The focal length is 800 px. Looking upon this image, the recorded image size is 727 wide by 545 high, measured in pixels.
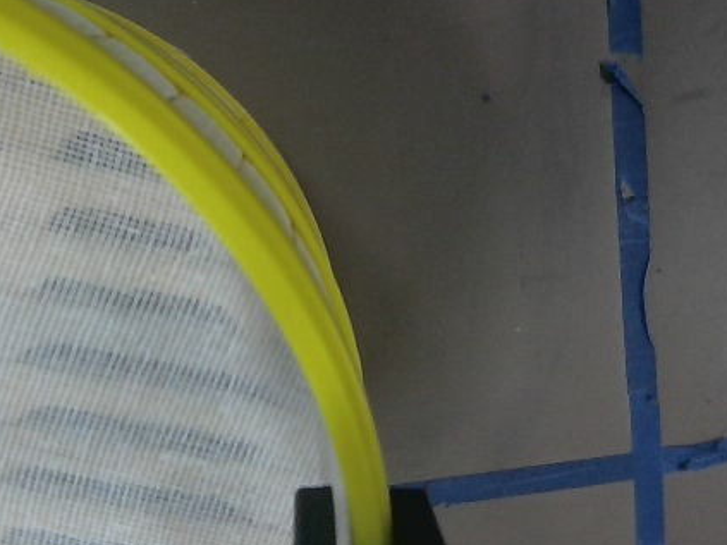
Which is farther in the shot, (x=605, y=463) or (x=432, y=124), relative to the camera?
(x=605, y=463)

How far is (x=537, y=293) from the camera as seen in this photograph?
0.842 ft

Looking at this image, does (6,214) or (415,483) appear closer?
(6,214)

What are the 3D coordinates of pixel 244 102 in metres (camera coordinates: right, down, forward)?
(-0.035, -0.050, 0.232)

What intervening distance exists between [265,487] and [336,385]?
0.158 feet

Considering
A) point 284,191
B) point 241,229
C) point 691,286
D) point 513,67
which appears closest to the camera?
point 241,229

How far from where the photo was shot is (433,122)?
0.240m

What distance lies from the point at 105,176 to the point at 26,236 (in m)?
0.020

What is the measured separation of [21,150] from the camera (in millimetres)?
145

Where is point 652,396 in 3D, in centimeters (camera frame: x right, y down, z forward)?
(9.4, 4.0, 27.0)

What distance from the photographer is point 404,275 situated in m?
0.250

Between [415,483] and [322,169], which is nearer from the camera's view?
[322,169]

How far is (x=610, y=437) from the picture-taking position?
272 millimetres

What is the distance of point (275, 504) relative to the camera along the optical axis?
0.167 m

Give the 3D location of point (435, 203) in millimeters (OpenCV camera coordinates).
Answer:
(22, -21, 246)

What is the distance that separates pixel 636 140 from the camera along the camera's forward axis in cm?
24.8

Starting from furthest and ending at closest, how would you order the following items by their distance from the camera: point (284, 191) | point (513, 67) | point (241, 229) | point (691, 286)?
point (691, 286) > point (513, 67) > point (284, 191) > point (241, 229)

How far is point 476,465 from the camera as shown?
0.882 ft

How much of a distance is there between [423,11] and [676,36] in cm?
7.6

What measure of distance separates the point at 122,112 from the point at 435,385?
16.8cm

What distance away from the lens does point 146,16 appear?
0.730 feet

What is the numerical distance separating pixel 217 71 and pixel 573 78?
0.345 ft

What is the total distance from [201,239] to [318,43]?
0.330ft
